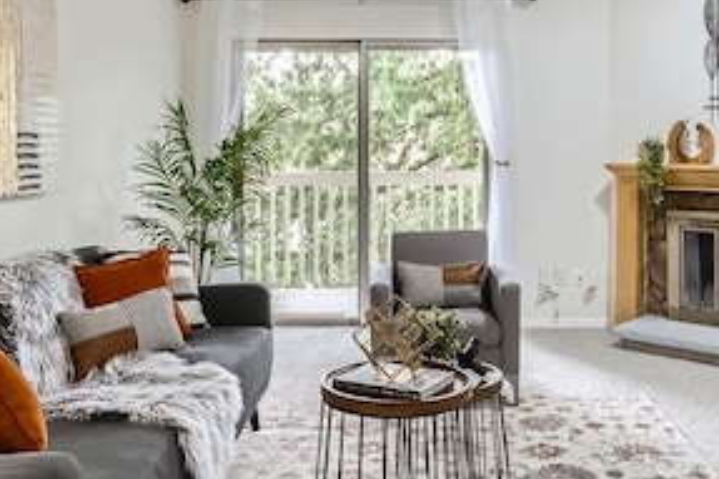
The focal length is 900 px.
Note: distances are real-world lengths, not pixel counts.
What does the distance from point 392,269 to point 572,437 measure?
1.36m

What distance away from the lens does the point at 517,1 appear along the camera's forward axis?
550 cm

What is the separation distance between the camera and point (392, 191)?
19.1 ft

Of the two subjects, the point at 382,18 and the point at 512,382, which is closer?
the point at 512,382

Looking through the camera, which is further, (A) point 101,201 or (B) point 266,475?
(A) point 101,201

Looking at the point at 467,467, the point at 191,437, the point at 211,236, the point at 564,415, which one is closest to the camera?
the point at 191,437

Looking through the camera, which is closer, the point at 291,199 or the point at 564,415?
the point at 564,415

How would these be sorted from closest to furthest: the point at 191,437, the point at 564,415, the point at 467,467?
1. the point at 191,437
2. the point at 467,467
3. the point at 564,415

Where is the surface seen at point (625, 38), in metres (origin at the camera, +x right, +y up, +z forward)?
(1.66, 1.25, 5.38)

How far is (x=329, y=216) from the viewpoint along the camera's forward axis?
5872 millimetres

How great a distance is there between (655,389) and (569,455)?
3.44 ft

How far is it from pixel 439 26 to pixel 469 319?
2.25 meters

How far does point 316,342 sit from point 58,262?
2.31 metres

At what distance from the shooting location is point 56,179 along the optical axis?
12.4 ft

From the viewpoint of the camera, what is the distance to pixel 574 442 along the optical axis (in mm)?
3601

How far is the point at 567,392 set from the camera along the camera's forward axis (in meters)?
4.31

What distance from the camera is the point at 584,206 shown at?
5592 mm

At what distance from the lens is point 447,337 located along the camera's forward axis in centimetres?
289

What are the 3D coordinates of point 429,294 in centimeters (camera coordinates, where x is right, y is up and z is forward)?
(36, -27, 452)

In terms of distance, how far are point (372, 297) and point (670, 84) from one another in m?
2.35

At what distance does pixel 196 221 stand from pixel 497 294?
1792mm

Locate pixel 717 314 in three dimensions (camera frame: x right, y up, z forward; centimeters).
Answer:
(206, -43, 506)

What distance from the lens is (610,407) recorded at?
159 inches
